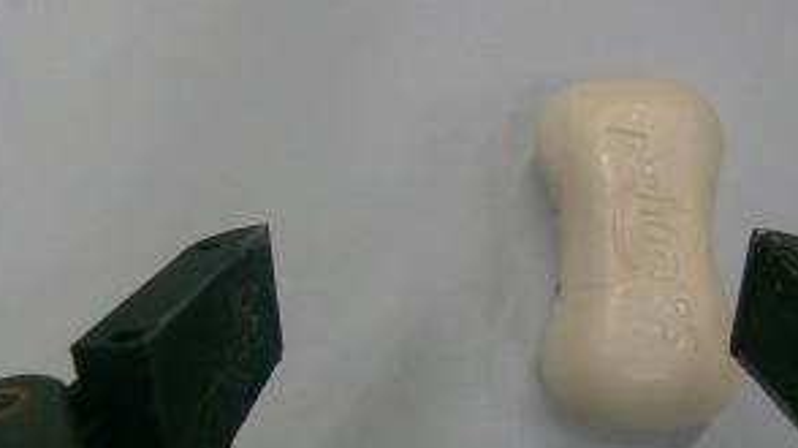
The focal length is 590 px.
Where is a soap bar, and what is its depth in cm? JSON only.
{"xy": [633, 256], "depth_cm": 14.4}
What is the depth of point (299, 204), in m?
0.177
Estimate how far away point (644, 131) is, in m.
0.150
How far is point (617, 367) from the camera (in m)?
0.141
